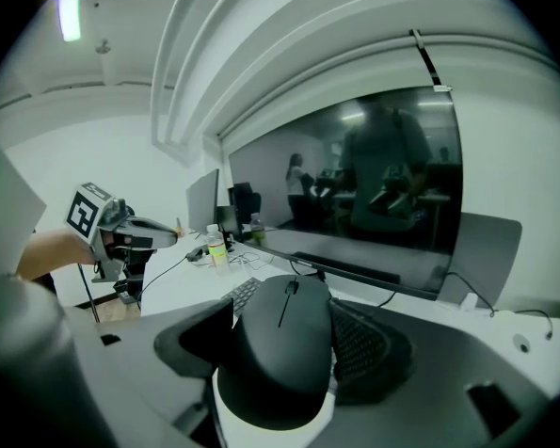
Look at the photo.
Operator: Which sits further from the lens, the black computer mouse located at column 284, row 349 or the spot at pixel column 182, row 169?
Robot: the spot at pixel column 182, row 169
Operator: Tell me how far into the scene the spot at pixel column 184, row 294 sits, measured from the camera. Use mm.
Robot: 409 mm
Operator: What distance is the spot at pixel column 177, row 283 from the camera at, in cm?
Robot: 47 cm
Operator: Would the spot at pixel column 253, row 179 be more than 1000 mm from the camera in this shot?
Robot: no
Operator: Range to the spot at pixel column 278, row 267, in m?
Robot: 0.57 m
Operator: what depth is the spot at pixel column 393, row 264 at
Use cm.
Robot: 21 cm
